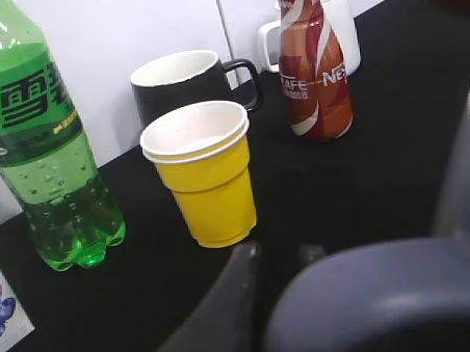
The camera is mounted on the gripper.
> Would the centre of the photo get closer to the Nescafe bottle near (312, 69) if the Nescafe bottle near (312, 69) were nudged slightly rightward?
No
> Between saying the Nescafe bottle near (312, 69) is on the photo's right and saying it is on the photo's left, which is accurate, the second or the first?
The first
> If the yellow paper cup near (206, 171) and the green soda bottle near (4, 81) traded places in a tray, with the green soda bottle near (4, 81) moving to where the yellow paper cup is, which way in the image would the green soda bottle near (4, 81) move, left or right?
Right
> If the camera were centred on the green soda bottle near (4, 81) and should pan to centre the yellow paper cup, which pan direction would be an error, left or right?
Left
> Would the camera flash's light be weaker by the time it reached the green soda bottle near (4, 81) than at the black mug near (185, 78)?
No
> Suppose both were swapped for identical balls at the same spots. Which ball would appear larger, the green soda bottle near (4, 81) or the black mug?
The green soda bottle
